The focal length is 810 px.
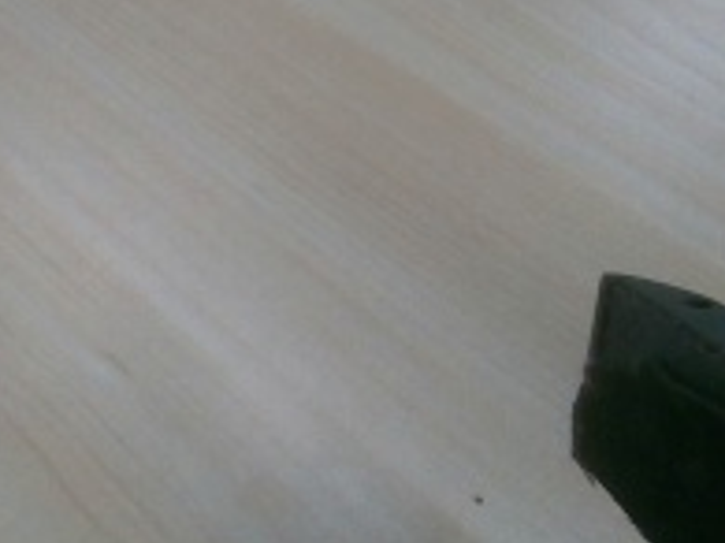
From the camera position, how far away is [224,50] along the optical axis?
0.190m

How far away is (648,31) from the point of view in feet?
0.688

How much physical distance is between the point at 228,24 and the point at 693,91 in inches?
4.27

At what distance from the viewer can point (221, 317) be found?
0.155 meters

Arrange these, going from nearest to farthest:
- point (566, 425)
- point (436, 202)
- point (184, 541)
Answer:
point (184, 541) < point (566, 425) < point (436, 202)

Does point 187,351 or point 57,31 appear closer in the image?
point 187,351

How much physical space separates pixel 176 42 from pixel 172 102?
0.062 ft

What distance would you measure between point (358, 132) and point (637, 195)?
6.0cm

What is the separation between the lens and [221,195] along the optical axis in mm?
169

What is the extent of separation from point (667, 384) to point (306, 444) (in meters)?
0.071

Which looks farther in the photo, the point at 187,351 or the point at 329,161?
the point at 329,161

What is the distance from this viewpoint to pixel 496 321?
0.535ft

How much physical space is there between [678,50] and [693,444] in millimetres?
145

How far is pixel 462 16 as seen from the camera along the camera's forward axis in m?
0.205

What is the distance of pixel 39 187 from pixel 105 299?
0.105 ft

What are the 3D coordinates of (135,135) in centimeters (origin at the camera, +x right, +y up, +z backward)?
(-5.0, 3.0, -17.4)

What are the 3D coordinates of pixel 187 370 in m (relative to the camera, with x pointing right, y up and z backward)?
(-0.033, -0.018, -0.149)

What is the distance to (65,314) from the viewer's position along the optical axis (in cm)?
15.0

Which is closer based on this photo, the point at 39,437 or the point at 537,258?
the point at 39,437

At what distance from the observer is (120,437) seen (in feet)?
0.460

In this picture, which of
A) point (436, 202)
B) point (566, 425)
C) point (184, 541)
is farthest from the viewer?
point (436, 202)

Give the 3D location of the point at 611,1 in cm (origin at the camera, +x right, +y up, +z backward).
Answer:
(6.0, 6.7, -21.3)

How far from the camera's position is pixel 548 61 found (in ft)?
0.658
